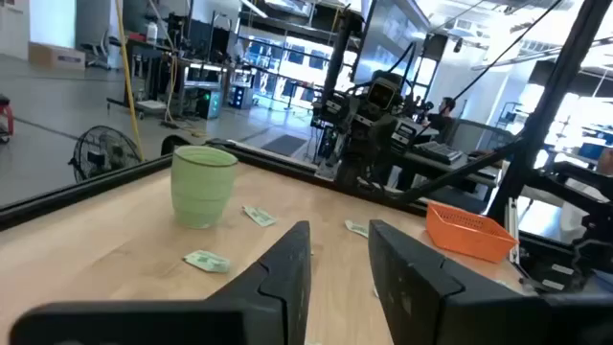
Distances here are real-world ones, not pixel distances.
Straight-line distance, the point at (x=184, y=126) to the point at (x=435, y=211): 172 in.
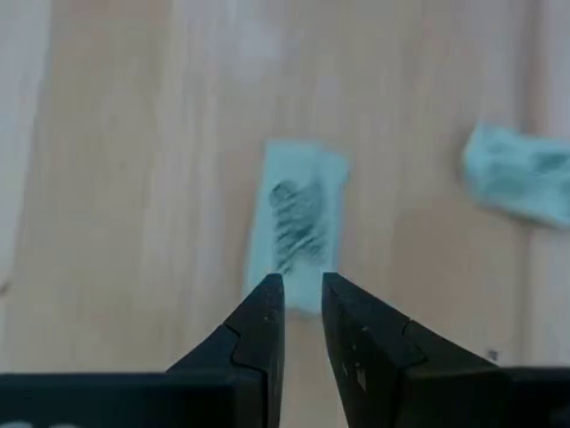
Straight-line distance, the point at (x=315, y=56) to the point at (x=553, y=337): 5 in.
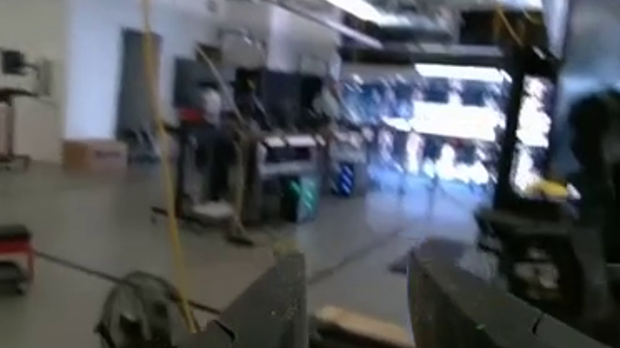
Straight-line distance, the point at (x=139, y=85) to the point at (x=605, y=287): 268 in.
